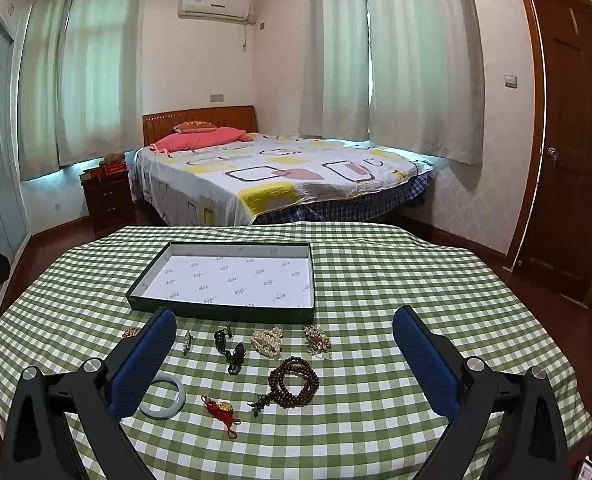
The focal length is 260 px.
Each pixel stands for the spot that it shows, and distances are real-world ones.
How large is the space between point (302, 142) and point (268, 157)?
2.951 feet

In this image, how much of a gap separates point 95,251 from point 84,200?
2.107 m

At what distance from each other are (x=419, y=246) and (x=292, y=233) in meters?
0.348

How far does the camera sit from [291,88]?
244.0cm

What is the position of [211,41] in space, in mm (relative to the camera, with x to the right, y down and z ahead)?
(-951, -2311, 2278)

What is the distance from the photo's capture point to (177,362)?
0.318 m

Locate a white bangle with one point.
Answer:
[165, 395]

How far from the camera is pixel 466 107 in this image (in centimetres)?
123.9

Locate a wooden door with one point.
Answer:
[570,153]

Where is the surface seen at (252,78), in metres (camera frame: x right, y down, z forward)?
(-0.531, -2.029, 2.815)

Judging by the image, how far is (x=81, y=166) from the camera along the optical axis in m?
1.834

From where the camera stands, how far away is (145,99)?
2094 millimetres

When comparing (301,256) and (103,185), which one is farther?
(103,185)

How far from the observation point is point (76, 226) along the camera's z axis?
6.394 ft

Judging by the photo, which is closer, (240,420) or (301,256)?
(240,420)

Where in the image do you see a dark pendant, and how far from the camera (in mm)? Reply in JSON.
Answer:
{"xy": [234, 350], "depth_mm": 349}

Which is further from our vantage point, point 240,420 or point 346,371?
point 346,371

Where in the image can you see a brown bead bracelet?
[293,383]

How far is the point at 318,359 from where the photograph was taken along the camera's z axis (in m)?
0.339

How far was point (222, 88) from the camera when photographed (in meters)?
2.637

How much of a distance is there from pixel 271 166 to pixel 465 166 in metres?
1.308
